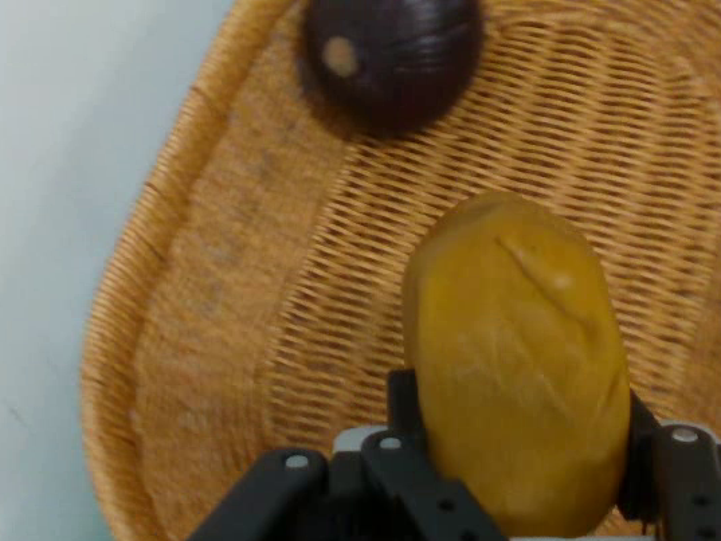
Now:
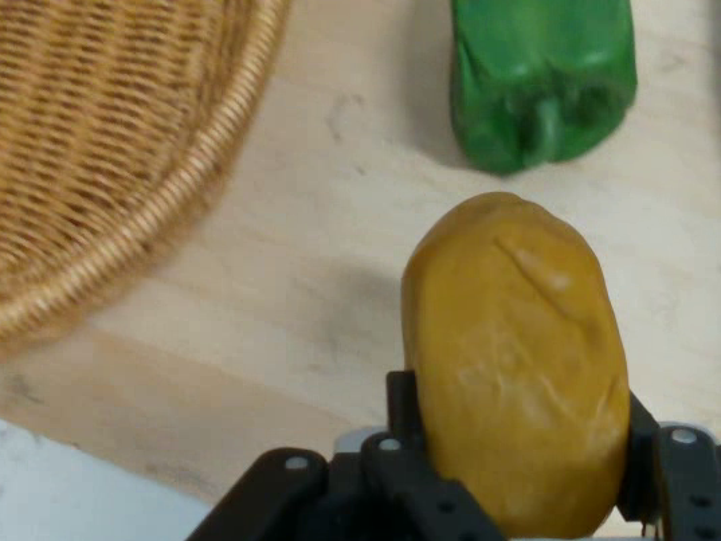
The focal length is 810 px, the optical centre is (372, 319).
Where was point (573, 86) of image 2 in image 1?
out of view
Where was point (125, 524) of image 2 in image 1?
out of view
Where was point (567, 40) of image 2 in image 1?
out of view
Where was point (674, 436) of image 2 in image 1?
on the gripper
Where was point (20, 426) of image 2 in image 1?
out of view
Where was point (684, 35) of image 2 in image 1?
out of view
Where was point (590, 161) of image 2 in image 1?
out of view
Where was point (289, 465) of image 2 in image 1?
on the gripper
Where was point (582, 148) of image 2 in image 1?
out of view
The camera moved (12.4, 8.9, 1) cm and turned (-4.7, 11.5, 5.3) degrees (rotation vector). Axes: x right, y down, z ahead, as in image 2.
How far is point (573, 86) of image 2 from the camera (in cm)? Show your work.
Match in image 1: out of view, so can't triangulate
Depth ≈ 28.0 cm
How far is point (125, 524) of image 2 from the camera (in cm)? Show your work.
Match in image 1: out of view, so can't triangulate
Depth ≈ 28.0 cm
